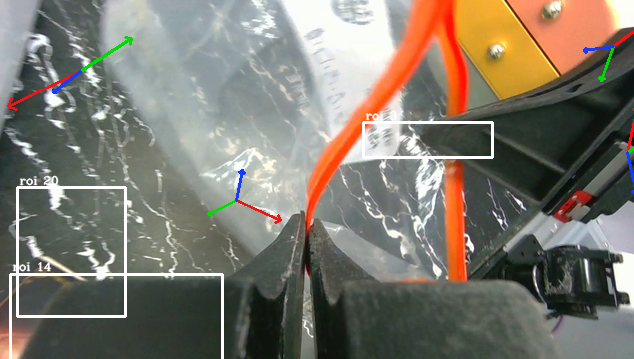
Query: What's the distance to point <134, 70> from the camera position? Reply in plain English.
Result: Along the camera's viewing axis, point <134, 70> is 39.8 centimetres out.
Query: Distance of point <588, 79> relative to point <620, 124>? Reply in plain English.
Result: The actual distance between point <620, 124> and point <588, 79> is close to 2.7 centimetres.
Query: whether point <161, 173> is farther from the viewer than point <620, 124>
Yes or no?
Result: Yes
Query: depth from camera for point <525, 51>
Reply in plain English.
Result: The range from the camera to point <525, 51> is 42.5 centimetres.
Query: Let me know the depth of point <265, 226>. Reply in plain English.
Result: The distance from the camera to point <265, 226> comes out to 40.2 centimetres.
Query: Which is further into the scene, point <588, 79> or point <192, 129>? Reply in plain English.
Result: Comparing point <588, 79> with point <192, 129>, the object at greater depth is point <192, 129>.
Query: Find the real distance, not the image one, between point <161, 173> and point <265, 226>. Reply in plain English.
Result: Point <161, 173> and point <265, 226> sit about 13.7 centimetres from each other.
